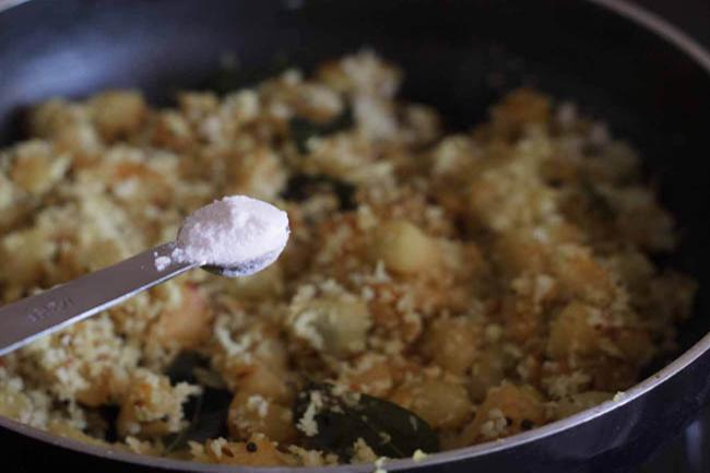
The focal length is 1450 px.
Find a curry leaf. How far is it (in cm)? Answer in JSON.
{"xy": [359, 423], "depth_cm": 35.2}
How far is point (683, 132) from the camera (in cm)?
42.5
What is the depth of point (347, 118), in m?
0.461
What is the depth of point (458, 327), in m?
0.382
